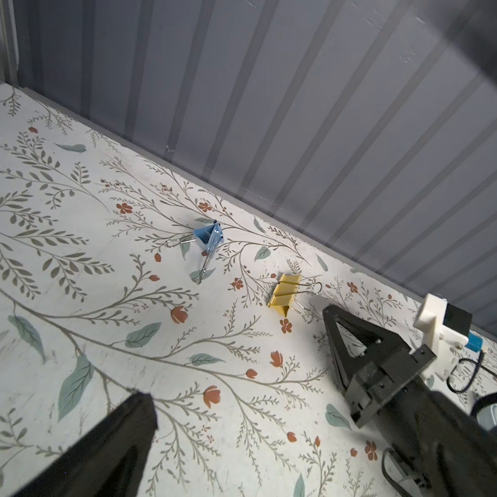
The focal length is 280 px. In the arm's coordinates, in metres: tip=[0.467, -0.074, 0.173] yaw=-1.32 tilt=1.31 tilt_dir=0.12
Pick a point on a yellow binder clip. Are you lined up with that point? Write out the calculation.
Yellow binder clip: at (281, 302)
Where the gripper would land, going straight down: (176, 483)
Offset right in the picture ≈ 0.070 m
Offset up in the picture ≈ 0.153 m
Picture right, in the arm's axes = (cos(yaw), sin(yaw)) = (cos(-1.32), sin(-1.32)) = (0.248, -0.969)
Picture up, in the arm's axes = (-sin(yaw), cos(yaw)) = (0.969, 0.248)
Move = offset right × picture right + offset up × picture up = 0.070 × (0.248, -0.969) + 0.153 × (0.969, 0.248) = (0.166, -0.030) m
Goal = tip + move = (0.467, -0.074) + (0.166, -0.030) = (0.633, -0.104) m
Length of the move = √(0.166² + (-0.030)²) = 0.169 m
Lined up (within 0.02 m)? 0.169 ≥ 0.02, so no
